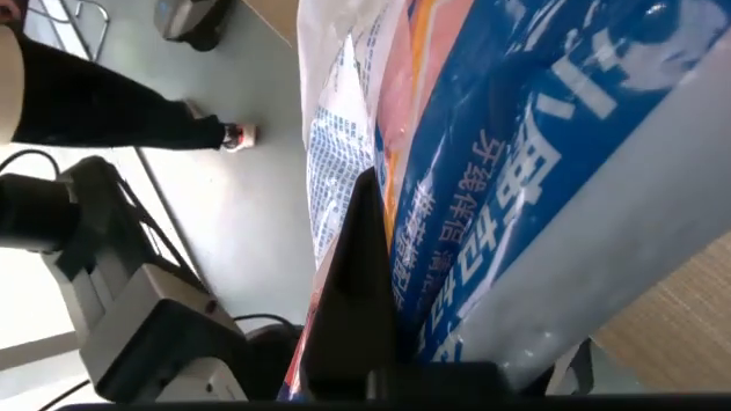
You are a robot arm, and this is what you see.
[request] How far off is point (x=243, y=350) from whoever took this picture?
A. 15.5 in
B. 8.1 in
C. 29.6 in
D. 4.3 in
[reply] A.
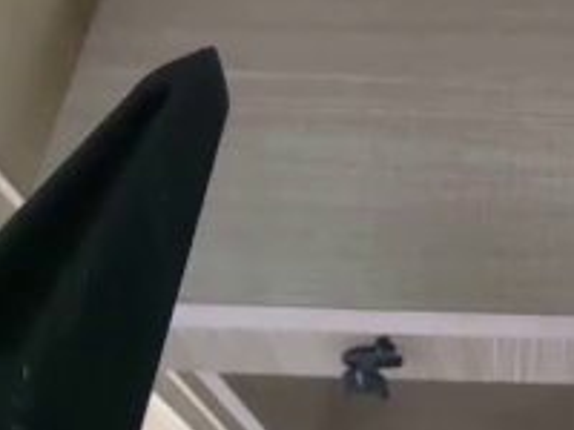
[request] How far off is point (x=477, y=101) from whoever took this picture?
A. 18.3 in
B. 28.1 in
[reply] A.
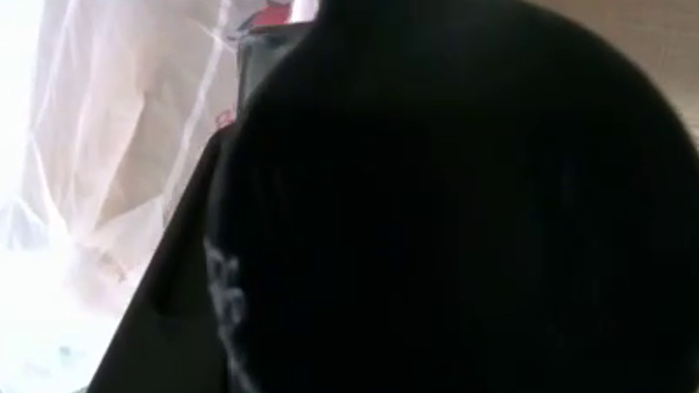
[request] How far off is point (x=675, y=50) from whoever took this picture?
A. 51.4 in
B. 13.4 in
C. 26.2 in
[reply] B.
